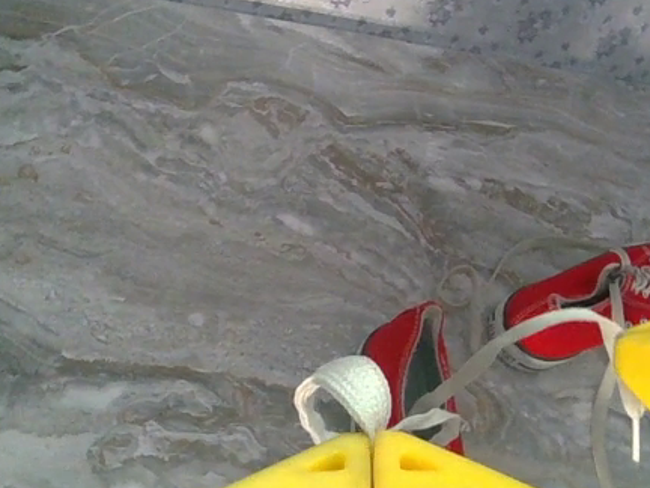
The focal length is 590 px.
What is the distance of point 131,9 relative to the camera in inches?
22.17

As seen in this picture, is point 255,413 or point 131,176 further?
point 131,176

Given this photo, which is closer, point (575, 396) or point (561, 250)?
point (575, 396)

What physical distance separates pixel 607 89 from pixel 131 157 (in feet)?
1.86

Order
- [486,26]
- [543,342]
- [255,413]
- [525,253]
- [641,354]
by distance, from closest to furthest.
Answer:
1. [641,354]
2. [255,413]
3. [543,342]
4. [525,253]
5. [486,26]

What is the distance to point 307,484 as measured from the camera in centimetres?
7.3

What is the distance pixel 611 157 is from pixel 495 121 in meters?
0.14

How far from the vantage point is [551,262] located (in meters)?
0.53

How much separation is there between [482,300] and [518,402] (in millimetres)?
88

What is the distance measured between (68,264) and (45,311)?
0.04 m

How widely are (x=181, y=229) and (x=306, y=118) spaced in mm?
169

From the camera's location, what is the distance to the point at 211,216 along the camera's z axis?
1.521 ft

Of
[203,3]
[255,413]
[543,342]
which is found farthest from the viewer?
[203,3]

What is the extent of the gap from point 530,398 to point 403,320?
140 millimetres

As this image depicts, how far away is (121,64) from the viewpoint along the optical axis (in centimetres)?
52.4

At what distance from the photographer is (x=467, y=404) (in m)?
0.43

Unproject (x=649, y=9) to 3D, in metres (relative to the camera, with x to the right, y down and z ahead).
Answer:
(0.384, -0.278, 0.673)

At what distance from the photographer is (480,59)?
0.67 meters

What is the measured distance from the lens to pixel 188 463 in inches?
14.34

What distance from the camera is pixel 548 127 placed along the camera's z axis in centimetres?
63.6

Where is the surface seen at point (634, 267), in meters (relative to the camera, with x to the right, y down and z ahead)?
(0.254, 0.019, 0.469)

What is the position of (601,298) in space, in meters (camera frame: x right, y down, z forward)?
(0.215, 0.043, 0.447)

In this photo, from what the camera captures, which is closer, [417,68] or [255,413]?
[255,413]
